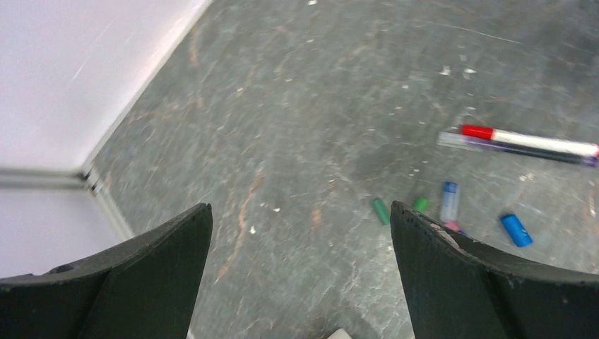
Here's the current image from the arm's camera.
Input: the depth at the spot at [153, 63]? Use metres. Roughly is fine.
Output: Roughly 0.52 m
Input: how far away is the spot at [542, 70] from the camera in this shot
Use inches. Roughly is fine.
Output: Roughly 12 in
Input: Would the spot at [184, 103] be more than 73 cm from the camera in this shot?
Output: No
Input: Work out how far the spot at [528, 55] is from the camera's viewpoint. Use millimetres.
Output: Roughly 318 mm
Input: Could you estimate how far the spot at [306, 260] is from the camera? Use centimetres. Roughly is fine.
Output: Roughly 39 cm
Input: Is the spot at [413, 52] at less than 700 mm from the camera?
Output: Yes
